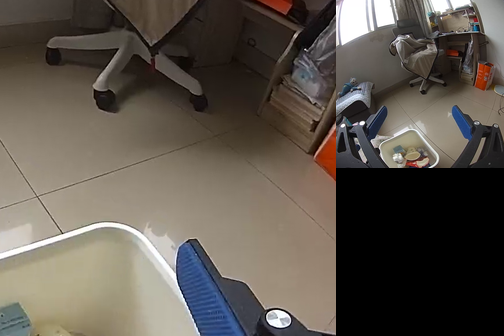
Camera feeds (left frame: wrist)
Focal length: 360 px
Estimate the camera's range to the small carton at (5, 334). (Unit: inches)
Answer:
~12.1 in
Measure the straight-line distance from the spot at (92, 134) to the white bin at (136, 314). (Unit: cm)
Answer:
~61.5 cm
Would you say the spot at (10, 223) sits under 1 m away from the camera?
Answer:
yes
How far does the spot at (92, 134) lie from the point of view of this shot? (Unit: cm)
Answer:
~91.7 cm
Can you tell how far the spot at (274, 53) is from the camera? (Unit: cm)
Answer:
~154.2 cm
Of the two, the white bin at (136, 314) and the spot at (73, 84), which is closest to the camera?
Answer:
the white bin at (136, 314)
